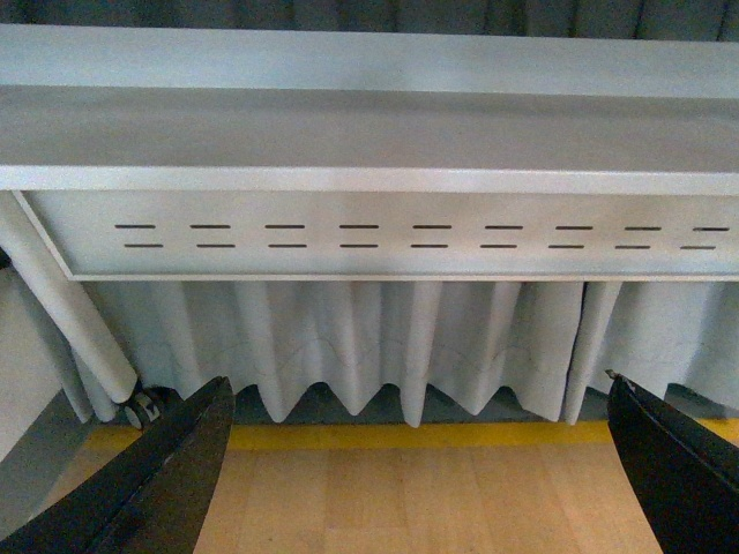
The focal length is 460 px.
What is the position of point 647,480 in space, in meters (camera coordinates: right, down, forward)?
(0.052, 0.037, 0.085)

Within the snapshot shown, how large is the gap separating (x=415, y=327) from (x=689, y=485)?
60.0cm

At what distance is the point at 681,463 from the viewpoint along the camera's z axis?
77mm

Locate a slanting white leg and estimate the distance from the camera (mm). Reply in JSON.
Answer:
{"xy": [65, 306], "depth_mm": 549}

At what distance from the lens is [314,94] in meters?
0.51

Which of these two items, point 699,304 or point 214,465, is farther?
point 699,304

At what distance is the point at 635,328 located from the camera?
71.6 centimetres

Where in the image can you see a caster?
(143, 407)

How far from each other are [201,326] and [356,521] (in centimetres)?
37.0

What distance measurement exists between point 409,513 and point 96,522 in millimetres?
694

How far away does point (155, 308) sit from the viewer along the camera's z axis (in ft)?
2.31

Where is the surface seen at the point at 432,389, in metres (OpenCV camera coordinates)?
(0.109, 0.182, 0.795)

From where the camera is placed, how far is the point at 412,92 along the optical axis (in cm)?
52.7

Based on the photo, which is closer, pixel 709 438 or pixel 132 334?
pixel 709 438

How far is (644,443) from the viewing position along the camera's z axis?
8.6cm

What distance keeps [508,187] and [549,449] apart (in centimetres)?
57.0

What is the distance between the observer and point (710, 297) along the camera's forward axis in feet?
2.36

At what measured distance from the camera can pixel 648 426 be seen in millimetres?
84

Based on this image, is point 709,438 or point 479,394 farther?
point 479,394
